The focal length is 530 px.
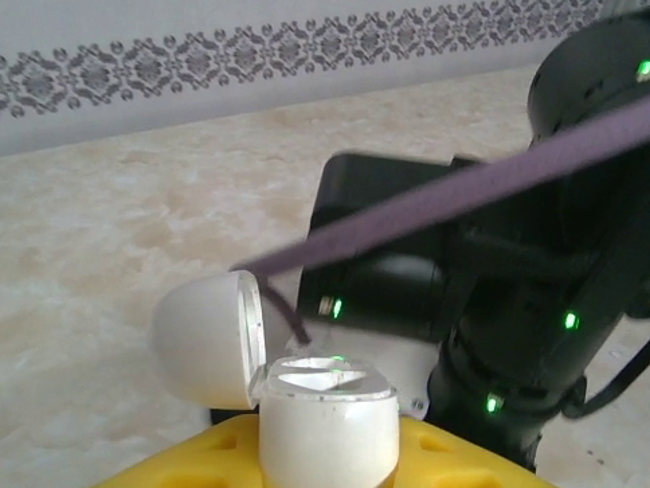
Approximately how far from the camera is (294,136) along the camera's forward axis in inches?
26.03

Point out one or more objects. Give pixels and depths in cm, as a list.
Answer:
- white charging case (322, 449): 6.6 cm

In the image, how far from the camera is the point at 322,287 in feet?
0.631

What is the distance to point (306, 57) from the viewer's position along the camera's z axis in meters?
0.704

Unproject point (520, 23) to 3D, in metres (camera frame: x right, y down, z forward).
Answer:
(0.305, -0.344, 0.829)

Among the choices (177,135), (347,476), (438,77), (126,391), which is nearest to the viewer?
(347,476)

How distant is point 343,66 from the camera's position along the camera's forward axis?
73.6 cm

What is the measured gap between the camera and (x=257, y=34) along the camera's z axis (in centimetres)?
65.6

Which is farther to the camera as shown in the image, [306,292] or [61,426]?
[61,426]

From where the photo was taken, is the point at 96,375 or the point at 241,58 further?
the point at 241,58

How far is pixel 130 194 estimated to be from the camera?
1.817 ft

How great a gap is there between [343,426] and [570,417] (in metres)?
0.214

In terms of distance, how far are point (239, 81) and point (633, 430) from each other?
567 mm

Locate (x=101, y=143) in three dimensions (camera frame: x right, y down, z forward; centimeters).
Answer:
(-26.5, -11.9, 62.6)

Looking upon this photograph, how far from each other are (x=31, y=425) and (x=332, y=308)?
10.91 inches

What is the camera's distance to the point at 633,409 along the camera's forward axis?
0.390 meters

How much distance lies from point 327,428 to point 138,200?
1.711 feet

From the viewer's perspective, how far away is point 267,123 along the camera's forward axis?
26.82 inches
